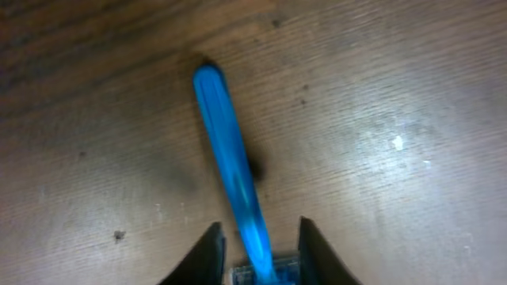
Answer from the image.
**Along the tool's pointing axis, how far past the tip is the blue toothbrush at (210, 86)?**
roughly 1.4 cm

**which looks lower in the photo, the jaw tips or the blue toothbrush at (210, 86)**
the jaw tips

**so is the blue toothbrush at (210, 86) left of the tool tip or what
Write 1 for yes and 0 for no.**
1

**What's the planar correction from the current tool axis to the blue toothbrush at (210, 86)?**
left 1.4 cm, then up 5.2 cm

